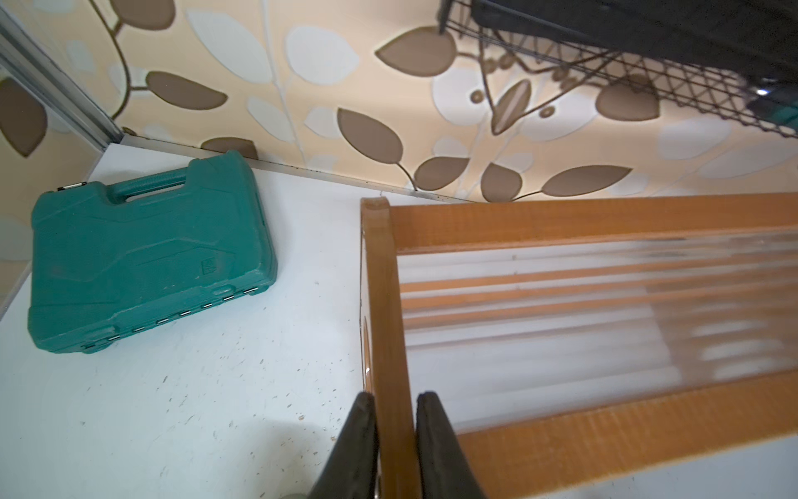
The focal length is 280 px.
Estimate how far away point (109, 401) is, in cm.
31.9
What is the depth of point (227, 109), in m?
0.390
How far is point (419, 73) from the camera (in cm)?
31.3
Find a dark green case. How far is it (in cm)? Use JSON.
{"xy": [139, 262], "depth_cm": 32.5}
